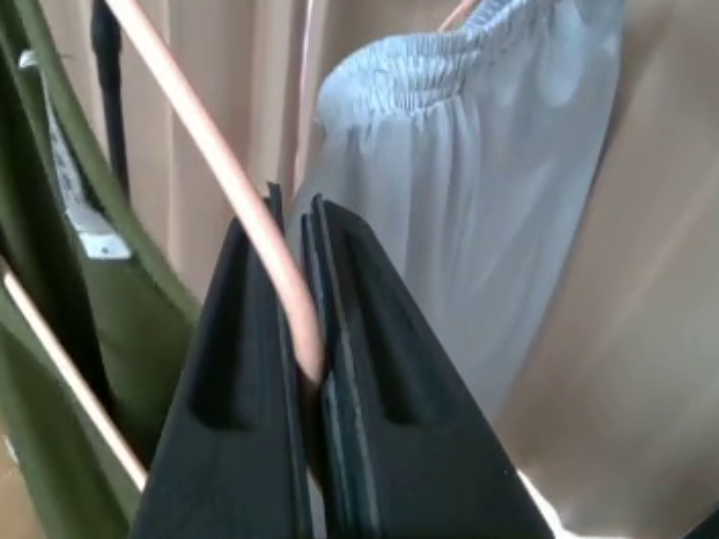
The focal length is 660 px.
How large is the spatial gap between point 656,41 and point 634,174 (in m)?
0.154

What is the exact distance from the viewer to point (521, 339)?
85.7cm

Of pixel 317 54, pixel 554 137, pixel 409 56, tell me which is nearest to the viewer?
pixel 409 56

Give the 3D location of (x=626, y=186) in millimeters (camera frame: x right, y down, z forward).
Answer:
(289, -92, 793)

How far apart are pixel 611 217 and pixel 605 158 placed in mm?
82

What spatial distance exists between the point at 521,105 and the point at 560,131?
0.094m

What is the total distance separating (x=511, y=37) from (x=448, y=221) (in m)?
0.133

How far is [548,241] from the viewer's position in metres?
0.721

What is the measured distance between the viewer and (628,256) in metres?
0.856

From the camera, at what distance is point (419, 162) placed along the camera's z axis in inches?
17.09

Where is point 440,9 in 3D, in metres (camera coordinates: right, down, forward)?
(0.084, -0.279, 0.732)

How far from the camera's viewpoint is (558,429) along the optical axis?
44.84 inches

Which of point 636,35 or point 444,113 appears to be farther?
point 636,35

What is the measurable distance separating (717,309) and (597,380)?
21.6 cm

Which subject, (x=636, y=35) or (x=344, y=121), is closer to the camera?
(x=344, y=121)

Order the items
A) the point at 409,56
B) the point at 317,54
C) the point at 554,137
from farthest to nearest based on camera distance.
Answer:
the point at 317,54 > the point at 554,137 > the point at 409,56

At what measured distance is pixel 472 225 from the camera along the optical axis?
546 millimetres

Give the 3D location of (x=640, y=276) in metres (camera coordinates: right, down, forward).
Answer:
(0.331, 0.008, 0.870)

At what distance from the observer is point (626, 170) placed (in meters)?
0.781

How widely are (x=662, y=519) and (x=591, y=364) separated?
1.086 feet

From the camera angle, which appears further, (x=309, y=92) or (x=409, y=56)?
(x=309, y=92)

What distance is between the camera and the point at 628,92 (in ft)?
2.356

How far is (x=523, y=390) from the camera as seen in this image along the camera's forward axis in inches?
43.74
